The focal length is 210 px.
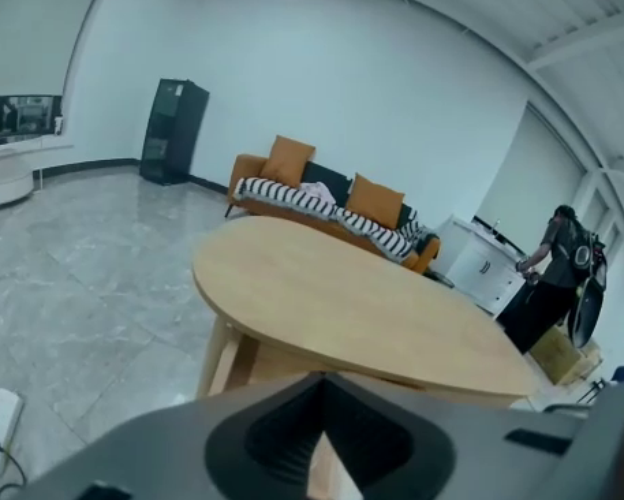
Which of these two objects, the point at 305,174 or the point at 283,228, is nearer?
the point at 283,228

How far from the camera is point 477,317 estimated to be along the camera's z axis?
0.572 m

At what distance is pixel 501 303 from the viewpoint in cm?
169.6

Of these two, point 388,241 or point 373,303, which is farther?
point 388,241

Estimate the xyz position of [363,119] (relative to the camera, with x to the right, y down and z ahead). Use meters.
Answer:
(0.477, -1.255, 1.786)

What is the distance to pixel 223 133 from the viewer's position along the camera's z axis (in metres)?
2.000

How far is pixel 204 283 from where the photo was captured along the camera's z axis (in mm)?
283

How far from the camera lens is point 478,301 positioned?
1.724 m

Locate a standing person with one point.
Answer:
[559, 271]

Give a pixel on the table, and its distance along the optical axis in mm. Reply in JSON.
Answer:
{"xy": [354, 306], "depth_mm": 372}

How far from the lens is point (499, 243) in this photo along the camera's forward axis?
149.6cm

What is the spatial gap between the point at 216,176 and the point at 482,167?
9.440 feet

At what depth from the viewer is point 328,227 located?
4.929ft

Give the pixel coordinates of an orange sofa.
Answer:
(327, 202)

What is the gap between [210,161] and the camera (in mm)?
2128

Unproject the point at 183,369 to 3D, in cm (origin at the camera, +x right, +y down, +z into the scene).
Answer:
(-40.5, 36.1, 52.3)

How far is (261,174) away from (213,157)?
32.12 inches

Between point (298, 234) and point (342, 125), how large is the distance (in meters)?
1.720

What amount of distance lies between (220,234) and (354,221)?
123.1cm

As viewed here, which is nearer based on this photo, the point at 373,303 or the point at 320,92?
the point at 373,303
